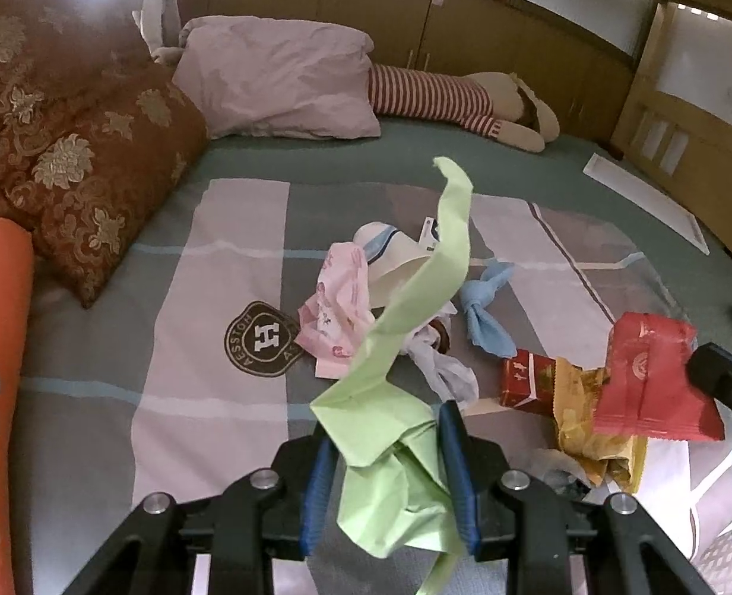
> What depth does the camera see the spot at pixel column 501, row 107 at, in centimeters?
The depth of the spot at pixel column 501, row 107 is 94.0 cm.
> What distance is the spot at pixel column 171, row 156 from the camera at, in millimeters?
Looking through the camera, the spot at pixel column 171, row 156 is about 446 mm away.
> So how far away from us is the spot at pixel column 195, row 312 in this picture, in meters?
In camera coordinates, the spot at pixel column 195, row 312 has a depth of 0.336 m.
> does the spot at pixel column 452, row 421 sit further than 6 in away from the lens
no
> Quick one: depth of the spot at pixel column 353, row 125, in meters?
The camera is separated from the spot at pixel column 353, row 125 by 0.728 m.
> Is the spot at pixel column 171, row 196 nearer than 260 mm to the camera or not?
no
